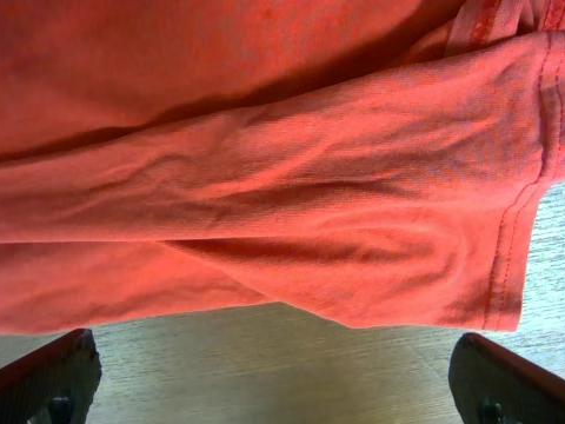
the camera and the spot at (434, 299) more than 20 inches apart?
No.

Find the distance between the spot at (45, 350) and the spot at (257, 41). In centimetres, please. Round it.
14 centimetres.

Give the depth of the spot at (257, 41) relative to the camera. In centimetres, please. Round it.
17 centimetres.

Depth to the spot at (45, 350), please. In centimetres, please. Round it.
8 centimetres.

